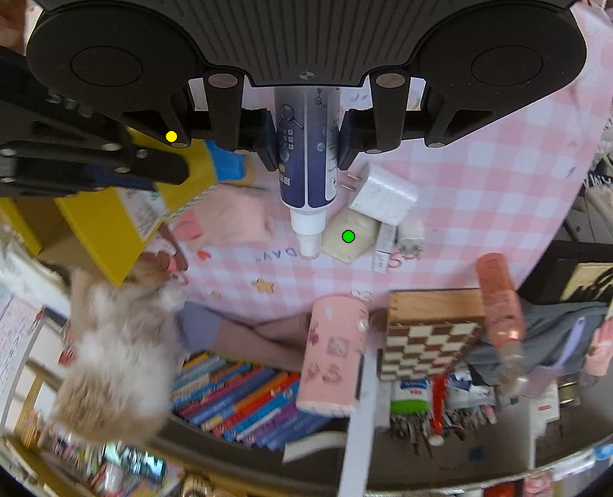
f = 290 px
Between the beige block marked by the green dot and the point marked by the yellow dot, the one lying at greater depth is the beige block marked by the green dot.
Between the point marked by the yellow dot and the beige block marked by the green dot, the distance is 21.6 cm.
